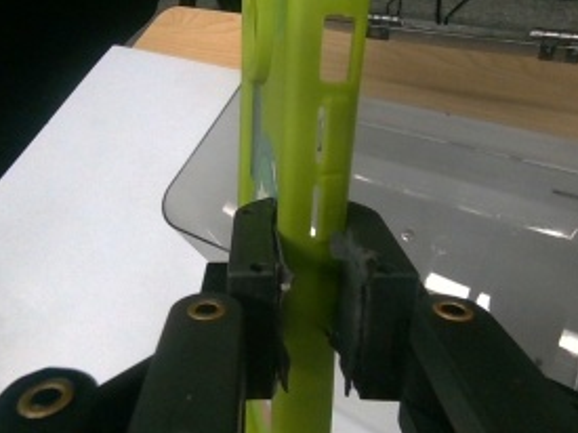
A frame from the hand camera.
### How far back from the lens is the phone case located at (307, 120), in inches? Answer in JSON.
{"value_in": 3.3}

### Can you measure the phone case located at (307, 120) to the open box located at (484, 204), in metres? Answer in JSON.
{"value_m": 0.261}

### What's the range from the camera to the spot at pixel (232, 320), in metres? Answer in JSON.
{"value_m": 0.070}

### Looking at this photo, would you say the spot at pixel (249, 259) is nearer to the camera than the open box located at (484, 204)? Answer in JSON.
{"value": true}

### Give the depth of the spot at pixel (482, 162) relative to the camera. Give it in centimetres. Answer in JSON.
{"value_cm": 32.8}

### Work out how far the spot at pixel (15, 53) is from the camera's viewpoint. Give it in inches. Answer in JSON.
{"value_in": 31.1}

